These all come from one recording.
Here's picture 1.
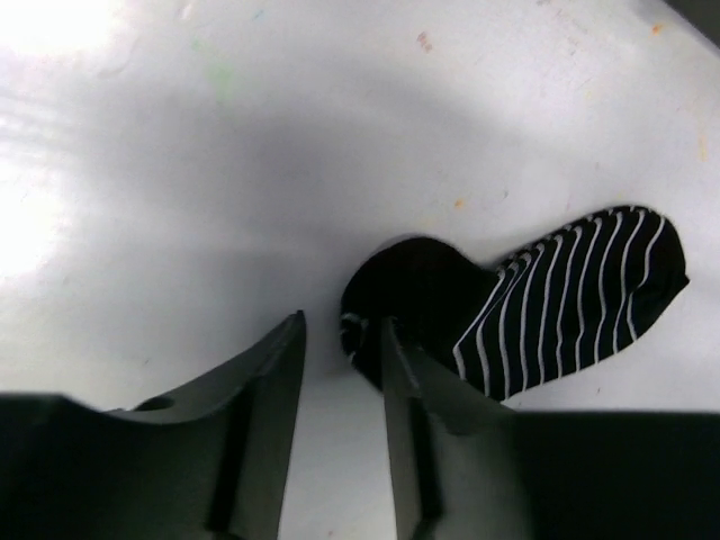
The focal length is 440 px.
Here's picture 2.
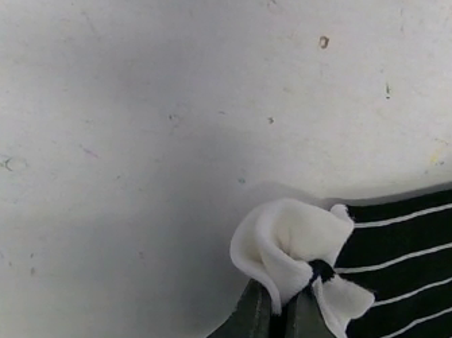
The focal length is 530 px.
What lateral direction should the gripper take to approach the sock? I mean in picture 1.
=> right
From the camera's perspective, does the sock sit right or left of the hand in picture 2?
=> right
